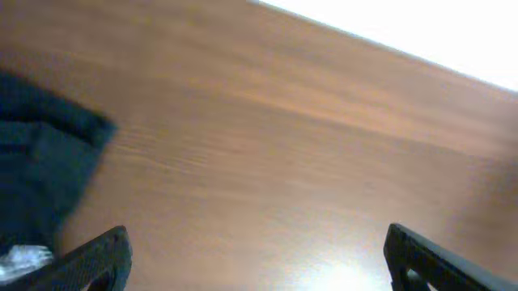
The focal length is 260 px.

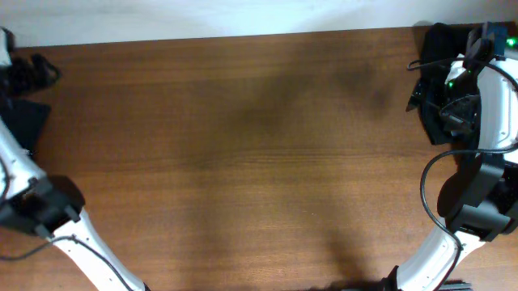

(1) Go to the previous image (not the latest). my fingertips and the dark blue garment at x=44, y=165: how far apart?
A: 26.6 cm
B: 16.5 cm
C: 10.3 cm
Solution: A: 26.6 cm
